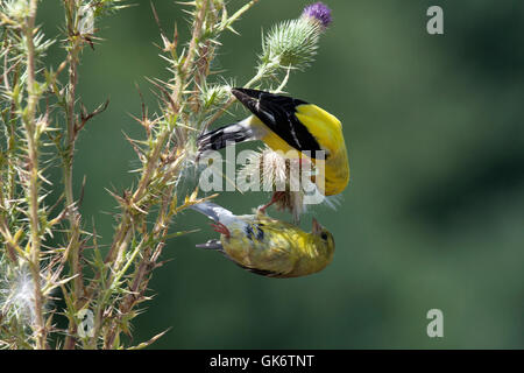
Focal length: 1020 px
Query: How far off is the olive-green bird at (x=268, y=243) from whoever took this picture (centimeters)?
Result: roughly 76.7 centimeters
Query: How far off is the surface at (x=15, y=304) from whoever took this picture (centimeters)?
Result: roughly 65.0 centimeters
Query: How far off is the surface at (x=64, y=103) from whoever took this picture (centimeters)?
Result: roughly 66.1 centimeters
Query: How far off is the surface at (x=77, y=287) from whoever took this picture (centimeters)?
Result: roughly 64.6 centimeters
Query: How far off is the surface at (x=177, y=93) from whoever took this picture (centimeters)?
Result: roughly 64.5 centimeters
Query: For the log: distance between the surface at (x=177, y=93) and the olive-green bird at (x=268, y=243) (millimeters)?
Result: roughly 169 millimeters
